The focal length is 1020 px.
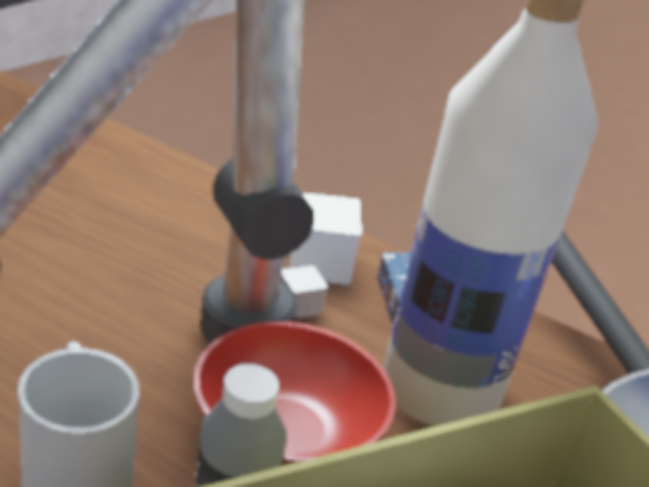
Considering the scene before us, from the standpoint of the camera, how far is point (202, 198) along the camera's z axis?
3.157ft

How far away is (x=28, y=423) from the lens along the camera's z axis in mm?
576

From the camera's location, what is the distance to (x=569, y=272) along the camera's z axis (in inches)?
33.17

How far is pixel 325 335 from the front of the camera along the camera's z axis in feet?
2.494

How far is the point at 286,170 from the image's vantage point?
712 mm

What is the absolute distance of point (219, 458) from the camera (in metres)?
0.584

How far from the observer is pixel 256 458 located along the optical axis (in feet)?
1.908

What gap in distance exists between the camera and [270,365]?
29.97 inches
